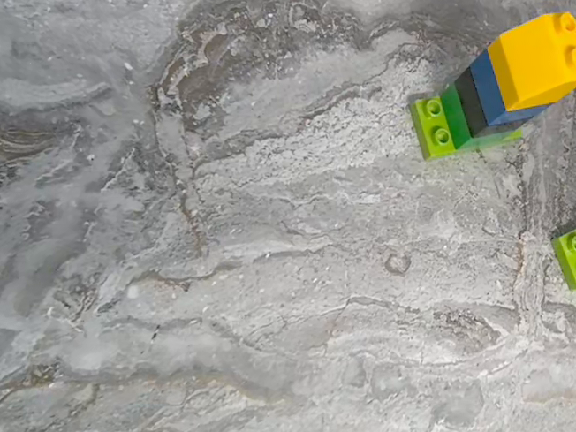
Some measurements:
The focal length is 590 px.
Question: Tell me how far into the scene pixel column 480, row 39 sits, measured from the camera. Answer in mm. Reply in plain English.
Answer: In this image, the depth of pixel column 480, row 39 is roughly 351 millimetres.

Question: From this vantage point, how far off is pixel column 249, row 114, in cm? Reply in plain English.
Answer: From where the picture was taken, pixel column 249, row 114 is about 31.6 centimetres away.

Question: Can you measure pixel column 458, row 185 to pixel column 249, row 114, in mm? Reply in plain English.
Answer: distance from pixel column 458, row 185 to pixel column 249, row 114 is roughly 117 millimetres

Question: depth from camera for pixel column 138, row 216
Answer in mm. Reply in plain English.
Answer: The distance from the camera to pixel column 138, row 216 is 298 millimetres.

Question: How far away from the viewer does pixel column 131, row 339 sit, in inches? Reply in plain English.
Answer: The depth of pixel column 131, row 339 is 11.3 inches.

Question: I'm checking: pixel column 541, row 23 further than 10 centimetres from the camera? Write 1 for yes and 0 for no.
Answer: 1

